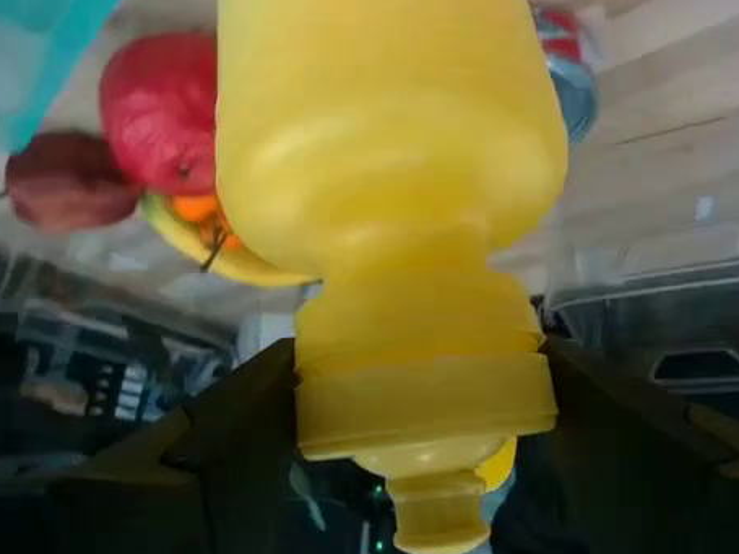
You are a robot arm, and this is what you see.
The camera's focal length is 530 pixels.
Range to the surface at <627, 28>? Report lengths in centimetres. approximately 25.4 centimetres
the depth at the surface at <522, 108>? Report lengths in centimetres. approximately 9.2 centimetres
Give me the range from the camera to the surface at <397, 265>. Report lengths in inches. approximately 3.5 inches
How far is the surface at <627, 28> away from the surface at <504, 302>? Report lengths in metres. approximately 0.233 metres
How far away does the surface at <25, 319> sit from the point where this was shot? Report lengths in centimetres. approximately 55.2 centimetres
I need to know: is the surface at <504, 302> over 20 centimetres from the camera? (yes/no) no
